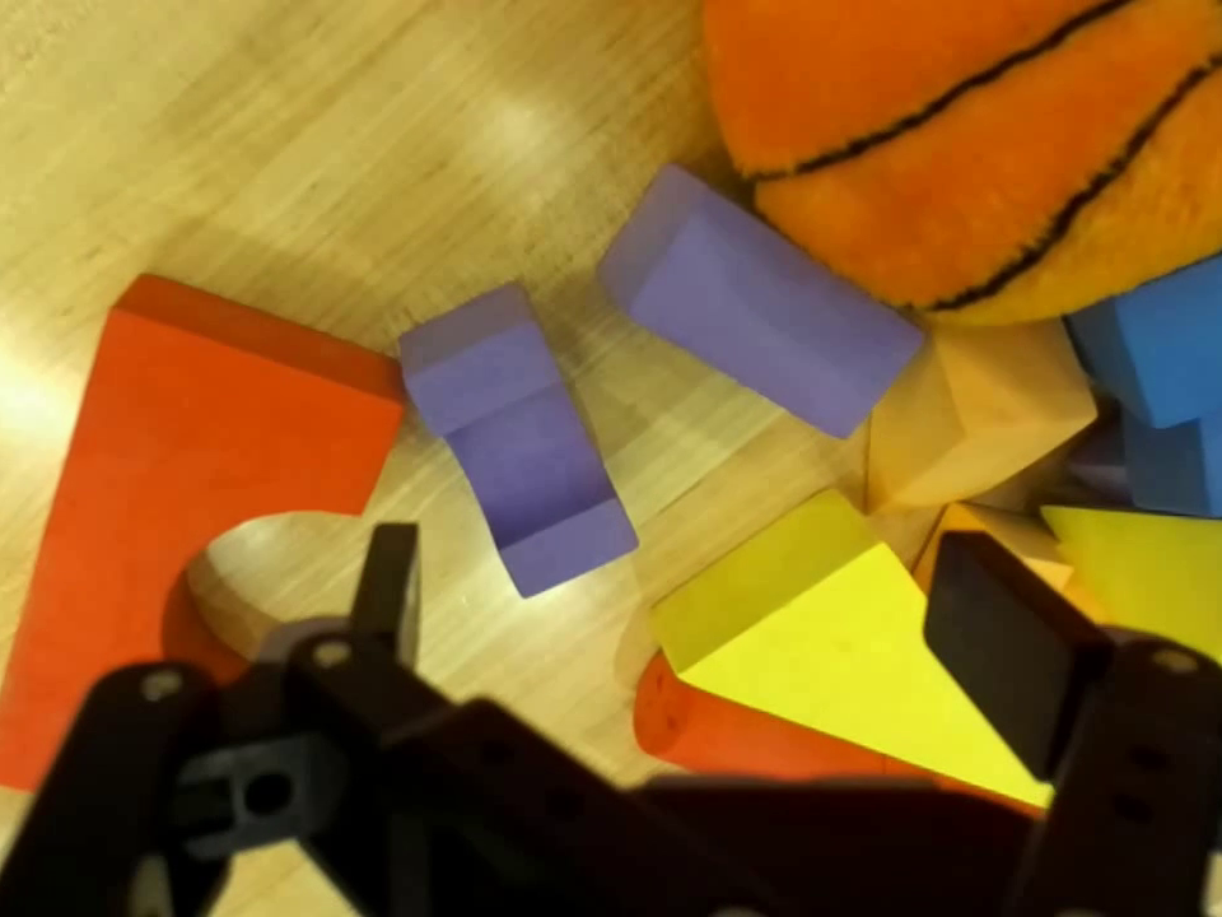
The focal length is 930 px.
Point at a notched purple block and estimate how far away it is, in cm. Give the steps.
Position in the image: (530, 460)
Edges: (451, 311), (574, 576)
Span in pixels = √((574 - 451)² + (576 - 311)²) = 292 px
Actual span ≈ 8.1 cm
Distance = focal length × actual span / span in pixels = 930 × 8.1 / 292 = 25.8 cm
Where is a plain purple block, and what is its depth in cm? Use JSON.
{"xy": [752, 299], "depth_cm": 23.3}
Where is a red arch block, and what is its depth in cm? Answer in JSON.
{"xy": [135, 473], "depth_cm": 23.6}
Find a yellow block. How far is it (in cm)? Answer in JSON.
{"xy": [835, 650], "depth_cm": 28.7}
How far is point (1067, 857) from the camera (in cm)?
7.5
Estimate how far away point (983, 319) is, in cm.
20.9
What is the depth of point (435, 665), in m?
0.31
